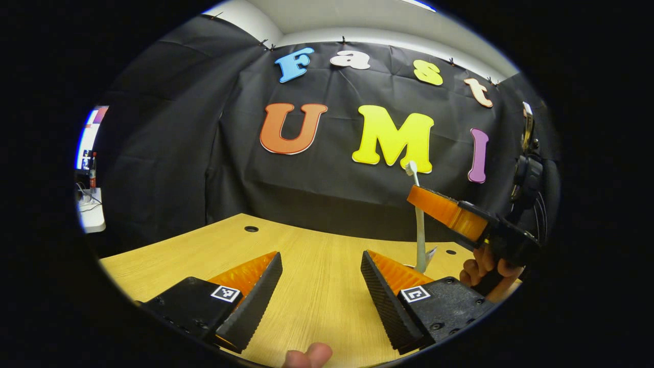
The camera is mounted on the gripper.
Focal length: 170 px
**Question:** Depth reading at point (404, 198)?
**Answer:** 61.3 cm

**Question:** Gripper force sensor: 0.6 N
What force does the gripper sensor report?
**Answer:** The gripper sensor reports a force of 0.6 N.

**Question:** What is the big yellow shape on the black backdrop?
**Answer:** The letter M

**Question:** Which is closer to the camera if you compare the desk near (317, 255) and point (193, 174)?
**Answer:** The desk near (317, 255)

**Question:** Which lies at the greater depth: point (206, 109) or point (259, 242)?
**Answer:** Point (206, 109)

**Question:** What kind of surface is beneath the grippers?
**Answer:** A light wooden tabletop

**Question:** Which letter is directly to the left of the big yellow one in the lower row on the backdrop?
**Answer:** The letter U

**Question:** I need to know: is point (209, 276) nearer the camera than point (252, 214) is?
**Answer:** Yep

